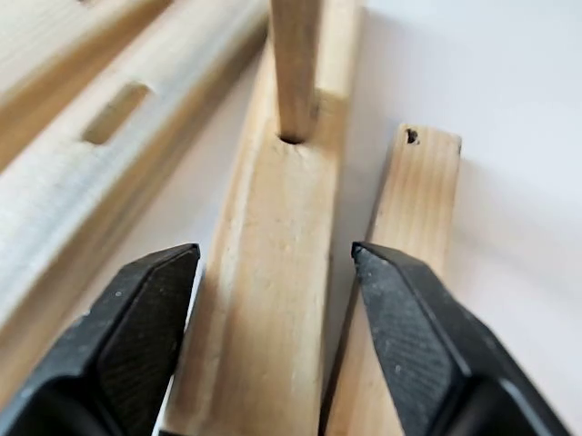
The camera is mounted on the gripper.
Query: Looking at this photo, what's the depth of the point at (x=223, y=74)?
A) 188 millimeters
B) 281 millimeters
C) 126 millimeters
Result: C
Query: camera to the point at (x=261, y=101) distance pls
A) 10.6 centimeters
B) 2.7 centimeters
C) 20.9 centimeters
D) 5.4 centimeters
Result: A
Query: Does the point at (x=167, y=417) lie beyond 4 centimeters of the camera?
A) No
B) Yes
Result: B
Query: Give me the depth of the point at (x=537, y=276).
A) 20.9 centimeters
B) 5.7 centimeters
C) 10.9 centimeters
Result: C
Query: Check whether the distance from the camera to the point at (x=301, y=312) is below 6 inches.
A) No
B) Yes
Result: B
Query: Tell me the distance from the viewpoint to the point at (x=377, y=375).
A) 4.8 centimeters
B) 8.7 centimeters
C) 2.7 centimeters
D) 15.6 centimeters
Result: B
